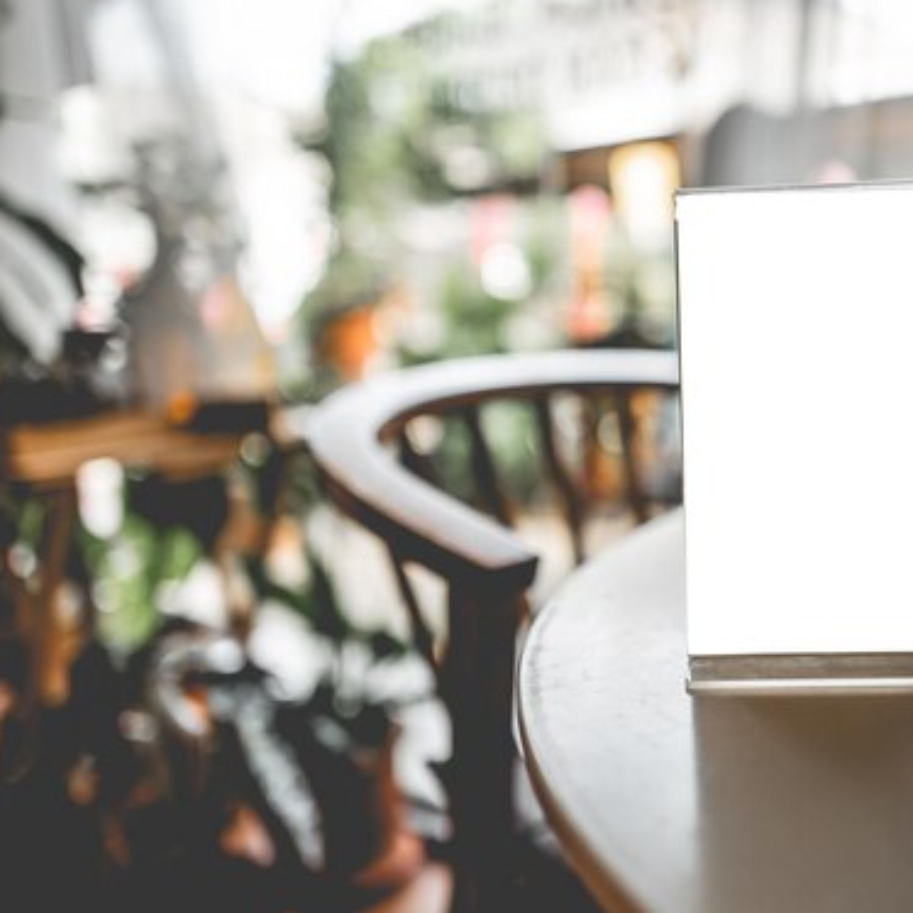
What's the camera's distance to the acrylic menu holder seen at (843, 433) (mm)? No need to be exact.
494

